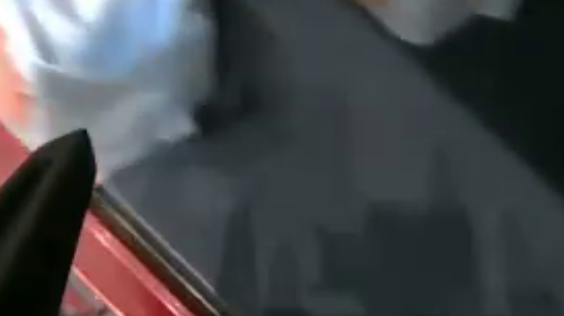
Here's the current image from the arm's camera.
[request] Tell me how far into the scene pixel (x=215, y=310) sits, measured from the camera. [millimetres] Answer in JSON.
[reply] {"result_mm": 250}
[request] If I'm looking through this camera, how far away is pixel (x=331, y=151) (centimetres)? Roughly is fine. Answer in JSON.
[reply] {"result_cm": 28}
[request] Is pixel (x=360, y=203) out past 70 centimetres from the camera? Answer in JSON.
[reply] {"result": false}
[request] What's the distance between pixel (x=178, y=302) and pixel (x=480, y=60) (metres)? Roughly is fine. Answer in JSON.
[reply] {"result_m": 0.17}
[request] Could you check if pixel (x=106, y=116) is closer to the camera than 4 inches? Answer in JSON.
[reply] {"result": false}
